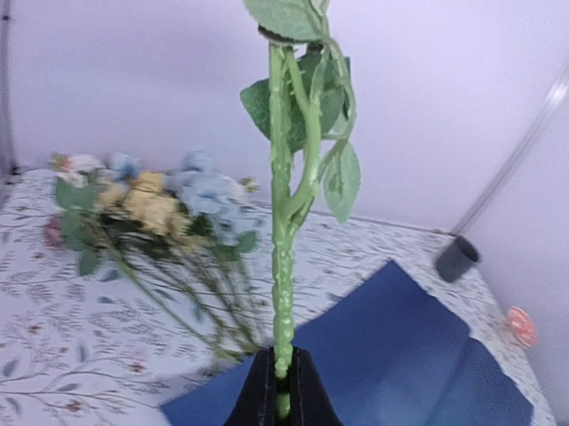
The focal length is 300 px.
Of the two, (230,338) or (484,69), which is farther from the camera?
(484,69)

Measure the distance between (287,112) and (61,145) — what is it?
0.547 meters

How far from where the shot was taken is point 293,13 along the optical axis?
0.241 ft

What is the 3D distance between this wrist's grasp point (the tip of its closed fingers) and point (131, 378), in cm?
28.7

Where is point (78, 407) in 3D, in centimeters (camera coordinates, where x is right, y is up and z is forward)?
(-21.6, -21.2, 22.3)

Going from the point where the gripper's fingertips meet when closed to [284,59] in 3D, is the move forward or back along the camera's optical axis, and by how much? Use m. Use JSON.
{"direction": "back", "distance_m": 0.017}

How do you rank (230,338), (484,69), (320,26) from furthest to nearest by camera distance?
(484,69) > (230,338) > (320,26)

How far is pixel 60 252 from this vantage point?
1.148 feet

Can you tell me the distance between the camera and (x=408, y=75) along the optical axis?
0.504m

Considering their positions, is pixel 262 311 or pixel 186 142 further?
pixel 186 142

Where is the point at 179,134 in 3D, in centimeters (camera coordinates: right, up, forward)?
(-17.7, 12.9, 49.3)

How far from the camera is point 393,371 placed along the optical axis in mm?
406

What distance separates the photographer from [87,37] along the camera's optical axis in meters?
0.343

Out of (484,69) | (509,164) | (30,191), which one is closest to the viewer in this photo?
(30,191)

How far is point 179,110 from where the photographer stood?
46.5cm

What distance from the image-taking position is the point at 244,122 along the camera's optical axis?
0.510m

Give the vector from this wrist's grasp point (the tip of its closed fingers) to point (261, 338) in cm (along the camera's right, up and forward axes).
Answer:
(-2.7, -12.4, 29.0)

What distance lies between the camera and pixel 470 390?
0.413 metres

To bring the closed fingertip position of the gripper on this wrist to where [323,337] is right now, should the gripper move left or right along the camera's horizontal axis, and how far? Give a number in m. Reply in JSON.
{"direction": "right", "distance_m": 0.060}

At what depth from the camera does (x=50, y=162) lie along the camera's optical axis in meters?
0.454

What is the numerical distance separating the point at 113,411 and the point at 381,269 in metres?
0.528

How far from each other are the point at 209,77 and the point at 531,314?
930mm

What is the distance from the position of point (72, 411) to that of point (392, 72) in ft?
2.259

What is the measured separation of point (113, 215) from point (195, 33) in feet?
0.999

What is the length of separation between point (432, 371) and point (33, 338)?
23.30 inches

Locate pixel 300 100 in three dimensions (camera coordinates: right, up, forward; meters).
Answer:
(0.005, 0.030, 0.079)

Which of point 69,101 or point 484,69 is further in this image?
point 484,69
